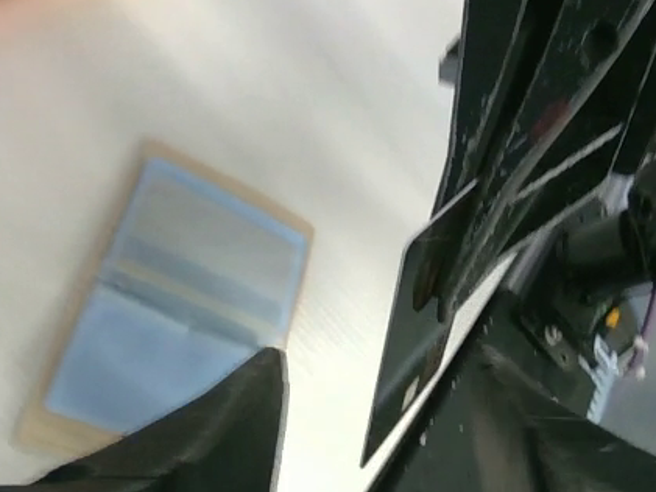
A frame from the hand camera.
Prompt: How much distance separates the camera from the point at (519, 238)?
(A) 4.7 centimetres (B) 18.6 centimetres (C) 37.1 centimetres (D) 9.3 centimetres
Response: B

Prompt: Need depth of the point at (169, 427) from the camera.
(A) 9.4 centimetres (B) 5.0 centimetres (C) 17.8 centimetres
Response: A

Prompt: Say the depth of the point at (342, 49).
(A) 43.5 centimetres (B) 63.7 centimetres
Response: A

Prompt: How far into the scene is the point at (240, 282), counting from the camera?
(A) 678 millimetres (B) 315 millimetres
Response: B

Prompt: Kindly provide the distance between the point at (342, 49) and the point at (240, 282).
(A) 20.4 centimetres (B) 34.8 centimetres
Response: A

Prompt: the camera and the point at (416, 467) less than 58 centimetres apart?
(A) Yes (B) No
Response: A

